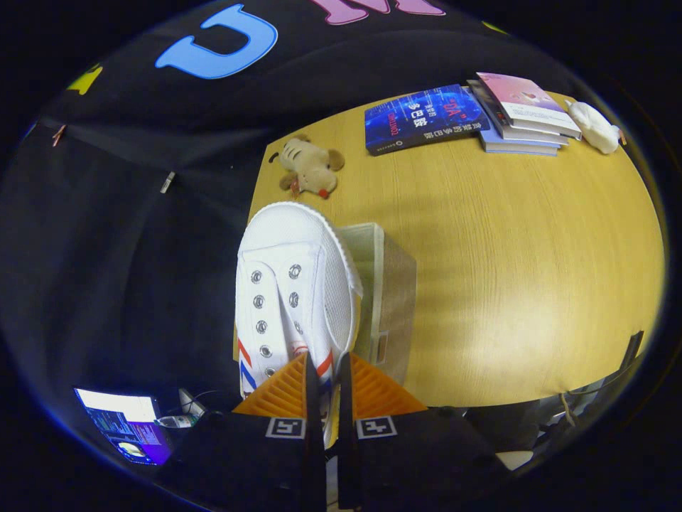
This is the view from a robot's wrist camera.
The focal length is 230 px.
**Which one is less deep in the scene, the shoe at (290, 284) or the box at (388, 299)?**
The shoe

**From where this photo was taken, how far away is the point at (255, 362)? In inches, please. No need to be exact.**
6 inches

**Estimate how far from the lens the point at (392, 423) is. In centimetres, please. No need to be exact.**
6 centimetres

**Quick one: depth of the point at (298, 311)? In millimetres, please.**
141 millimetres

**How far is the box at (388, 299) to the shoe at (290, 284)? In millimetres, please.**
127 millimetres

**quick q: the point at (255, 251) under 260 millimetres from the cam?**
Yes

